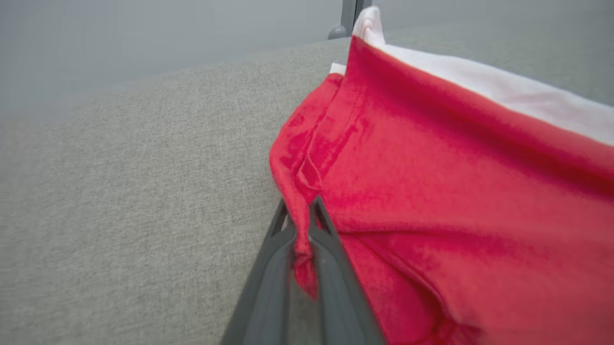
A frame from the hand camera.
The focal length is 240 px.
Operator: Which of point <161, 144> and point <294, 31> is the camera farther from?
Robot: point <294, 31>
Operator: Is point <52, 38> nearer to the camera than point <170, 224>, or the other way round?
Robot: point <170, 224>
Operator: What's the camera's distance to point <60, 20> in cm?
Robot: 33.3 centimetres
